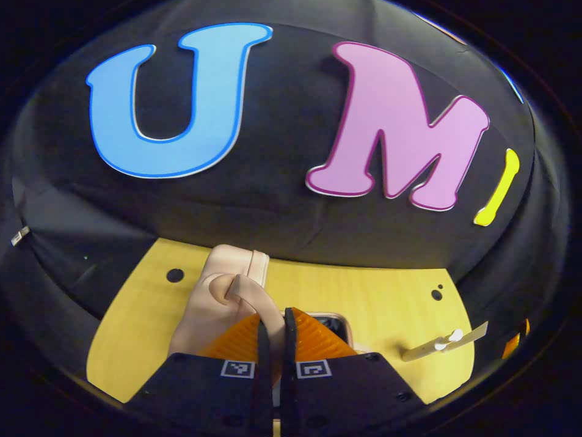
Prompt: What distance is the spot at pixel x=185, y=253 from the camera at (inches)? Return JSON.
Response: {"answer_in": 21.1}

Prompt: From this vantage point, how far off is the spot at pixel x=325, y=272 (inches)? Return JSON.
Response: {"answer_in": 22.3}

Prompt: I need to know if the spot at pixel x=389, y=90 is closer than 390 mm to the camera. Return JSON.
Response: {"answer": true}

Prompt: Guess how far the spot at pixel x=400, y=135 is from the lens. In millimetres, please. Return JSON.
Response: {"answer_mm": 257}

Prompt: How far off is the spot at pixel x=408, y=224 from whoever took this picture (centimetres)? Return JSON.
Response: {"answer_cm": 39.8}

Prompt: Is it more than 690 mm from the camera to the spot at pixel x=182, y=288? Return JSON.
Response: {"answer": false}

